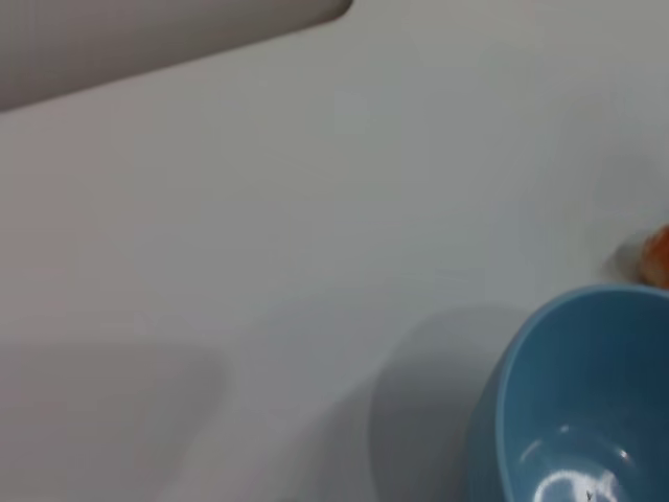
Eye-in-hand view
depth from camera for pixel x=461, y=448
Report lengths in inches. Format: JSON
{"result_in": 10.5}
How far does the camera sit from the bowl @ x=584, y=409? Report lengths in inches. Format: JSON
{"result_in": 10.2}
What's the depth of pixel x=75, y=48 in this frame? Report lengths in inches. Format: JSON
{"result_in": 12.5}
